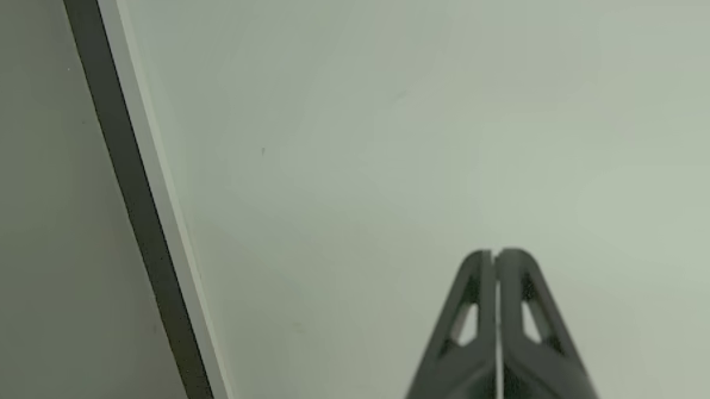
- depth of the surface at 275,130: 74 cm
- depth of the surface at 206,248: 85 cm
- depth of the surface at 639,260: 70 cm
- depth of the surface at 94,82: 76 cm
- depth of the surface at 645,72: 60 cm
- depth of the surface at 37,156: 70 cm
